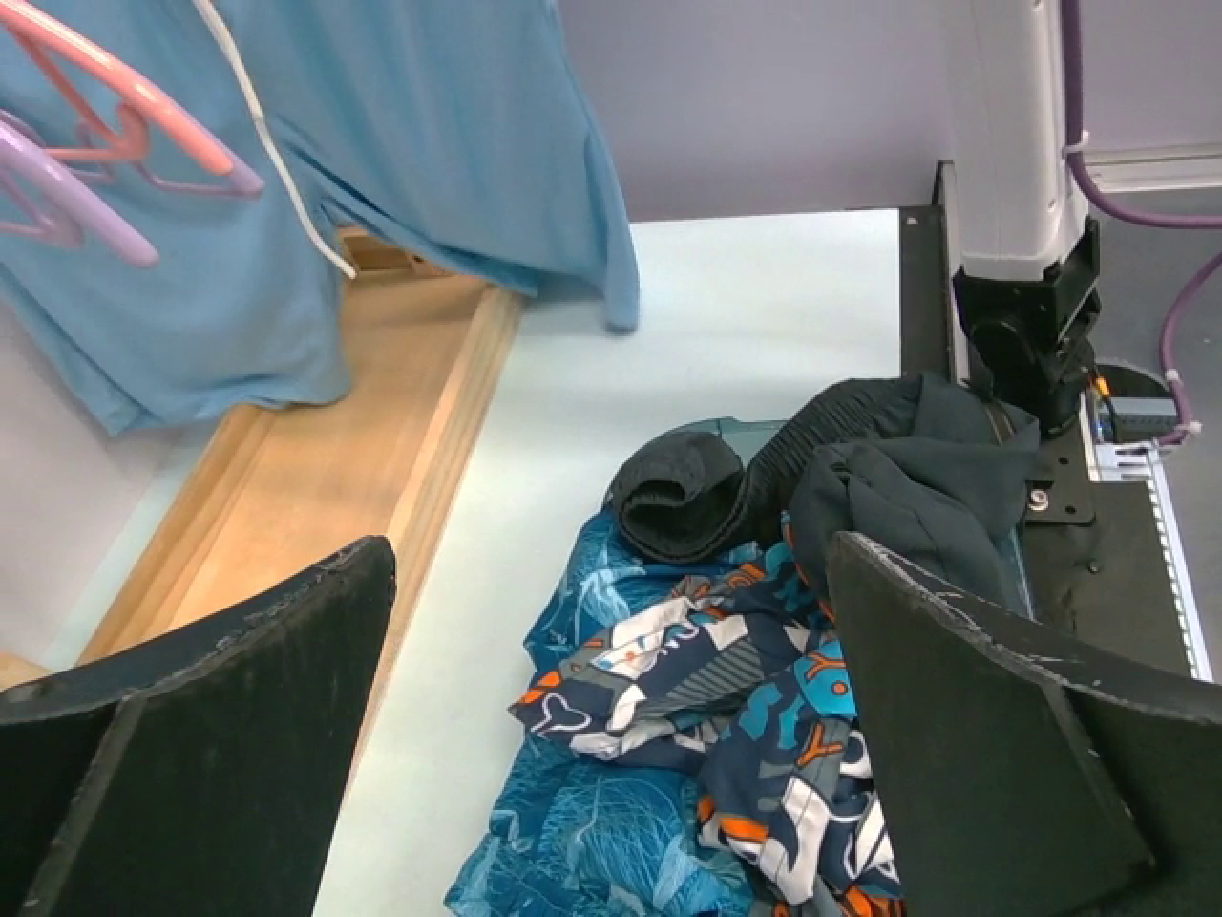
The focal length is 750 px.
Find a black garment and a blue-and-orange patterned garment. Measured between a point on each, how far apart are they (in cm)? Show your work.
Black garment: at (842, 469), depth ≈ 37.1 cm
Blue-and-orange patterned garment: at (718, 686), depth ≈ 39.1 cm
Difference across the image ≈ 12.9 cm
Depth difference = 39.1 − 37.1 = 2.0 cm
Distance = √(difference across the image² + depth difference²) = √(12.9² + 2.0²) = 13.1 cm
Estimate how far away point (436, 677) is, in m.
0.547
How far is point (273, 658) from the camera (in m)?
0.097
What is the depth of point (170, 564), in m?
0.630
